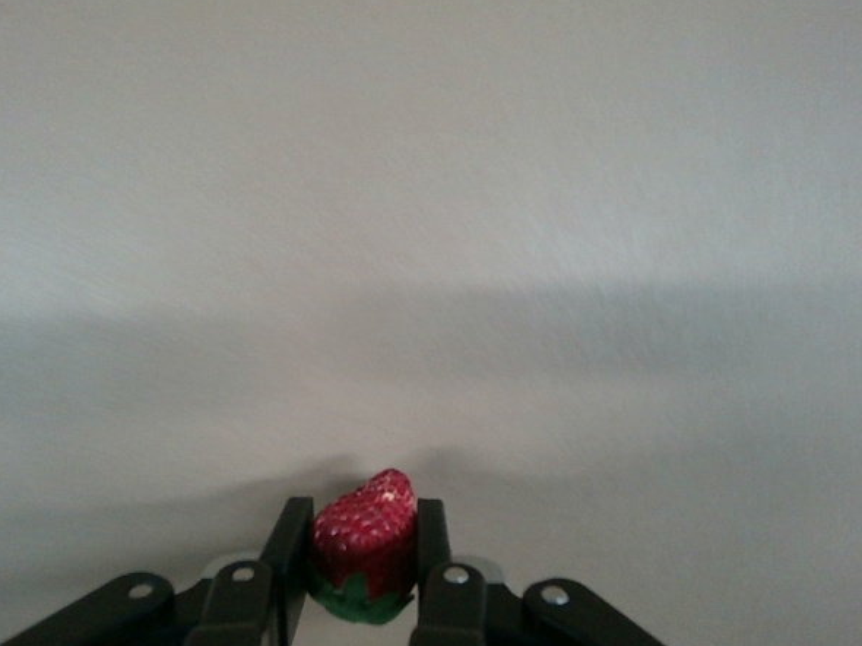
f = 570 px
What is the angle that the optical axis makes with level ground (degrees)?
81

